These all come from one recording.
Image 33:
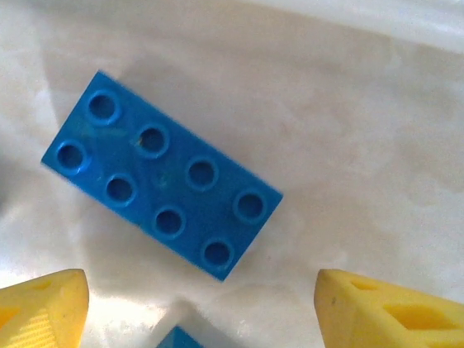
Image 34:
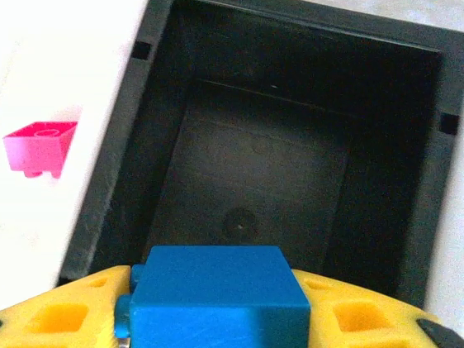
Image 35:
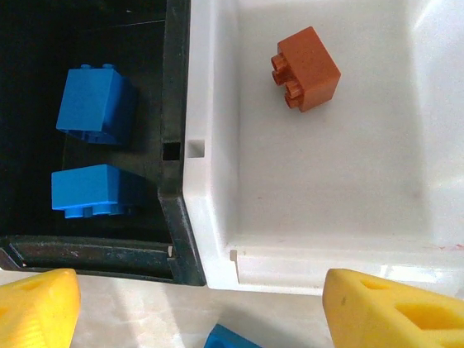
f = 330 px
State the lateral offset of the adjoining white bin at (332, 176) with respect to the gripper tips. 0.073m right.
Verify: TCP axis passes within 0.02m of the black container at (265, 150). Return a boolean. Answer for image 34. False
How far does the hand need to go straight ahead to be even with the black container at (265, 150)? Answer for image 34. 0.104m.
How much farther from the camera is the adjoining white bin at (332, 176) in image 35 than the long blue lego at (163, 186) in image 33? 0.088m.
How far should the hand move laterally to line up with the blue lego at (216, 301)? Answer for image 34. 0.003m right.
